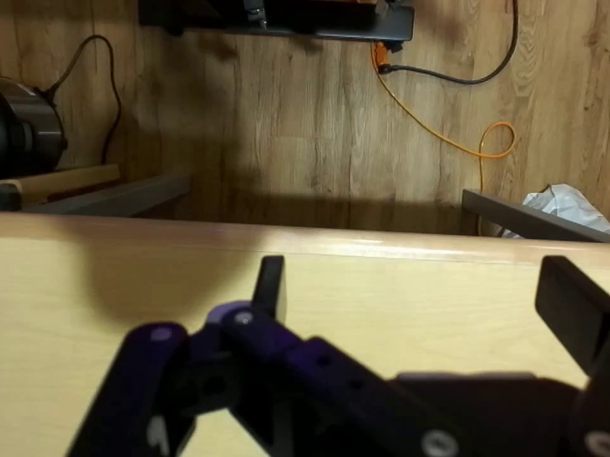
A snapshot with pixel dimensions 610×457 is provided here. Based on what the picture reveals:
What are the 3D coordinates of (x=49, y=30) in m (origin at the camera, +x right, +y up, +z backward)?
(-0.653, 0.508, -1.231)

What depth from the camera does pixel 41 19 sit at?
1227 mm

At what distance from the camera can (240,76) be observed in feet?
4.053

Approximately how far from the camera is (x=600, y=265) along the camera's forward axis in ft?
1.729

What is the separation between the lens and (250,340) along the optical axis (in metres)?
0.107

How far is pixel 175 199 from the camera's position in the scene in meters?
1.304

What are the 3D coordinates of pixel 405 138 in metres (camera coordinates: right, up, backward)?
(0.273, 0.244, -1.250)

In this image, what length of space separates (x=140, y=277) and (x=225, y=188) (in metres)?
0.762

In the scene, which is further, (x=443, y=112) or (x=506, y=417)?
(x=443, y=112)

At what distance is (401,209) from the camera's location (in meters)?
1.286

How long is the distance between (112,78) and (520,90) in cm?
107.6

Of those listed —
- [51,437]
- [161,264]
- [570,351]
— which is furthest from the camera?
[51,437]

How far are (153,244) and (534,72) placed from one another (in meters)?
1.106

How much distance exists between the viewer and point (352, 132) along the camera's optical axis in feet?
4.110

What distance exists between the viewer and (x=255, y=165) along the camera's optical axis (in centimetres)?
127.9

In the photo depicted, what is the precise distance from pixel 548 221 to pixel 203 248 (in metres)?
0.596

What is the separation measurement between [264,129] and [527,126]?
0.711 meters

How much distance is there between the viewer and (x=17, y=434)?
0.597 m

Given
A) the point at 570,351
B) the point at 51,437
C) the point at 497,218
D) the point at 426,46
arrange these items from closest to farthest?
the point at 570,351 < the point at 51,437 < the point at 497,218 < the point at 426,46

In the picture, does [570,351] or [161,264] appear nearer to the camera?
[570,351]

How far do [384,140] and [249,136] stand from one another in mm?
364

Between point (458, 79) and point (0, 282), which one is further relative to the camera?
point (458, 79)

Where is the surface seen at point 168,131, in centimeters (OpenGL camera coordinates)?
(-36.4, 26.2, -127.1)
